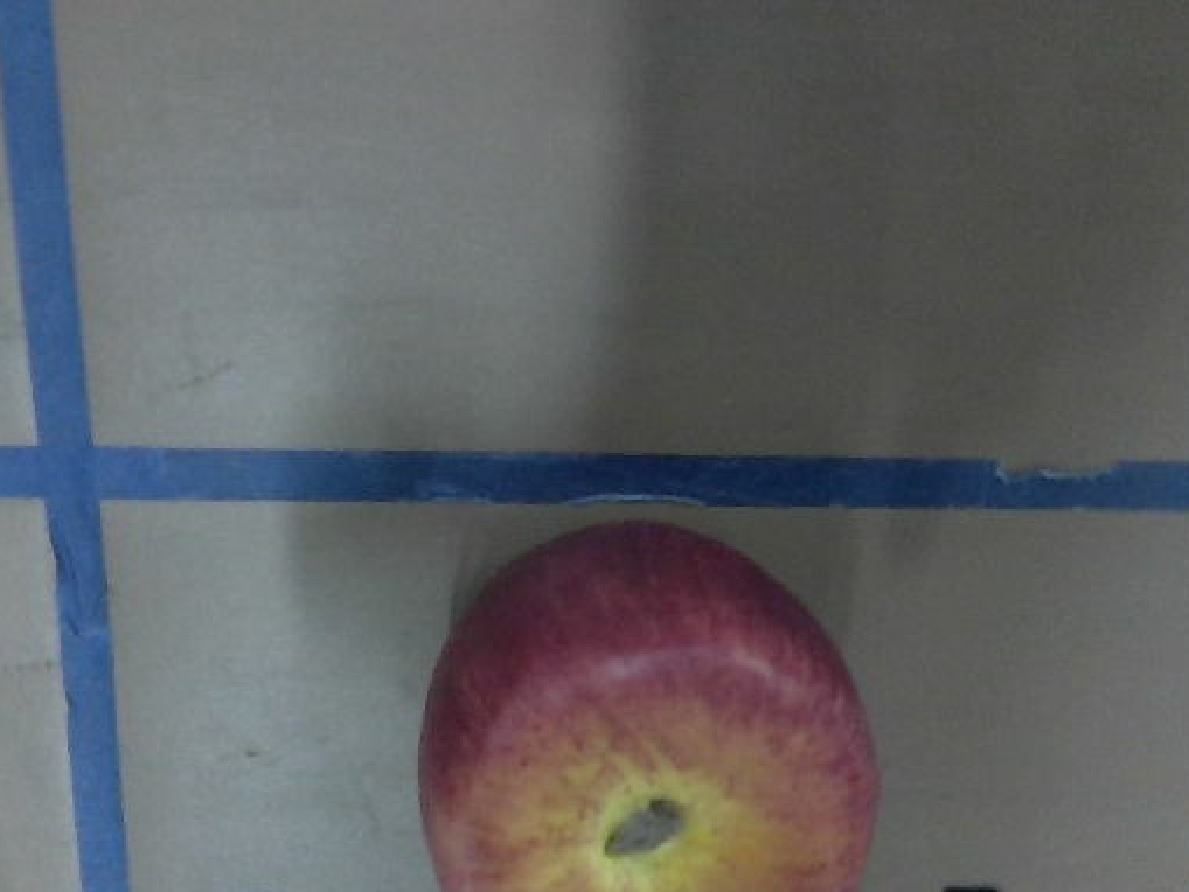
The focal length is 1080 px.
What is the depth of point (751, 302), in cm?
19.6
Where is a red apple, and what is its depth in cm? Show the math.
Location: (648, 785)
Opposite edges: (421, 771), (874, 771)
Size in the image = 874 - 421 = 453 px
True size ≈ 6.9 cm
Distance from the camera = focal length × true size / size in the image = 1080 × 6.9 / 453 = 16.5 cm
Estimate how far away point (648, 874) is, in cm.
15.9
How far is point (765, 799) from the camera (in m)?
0.157
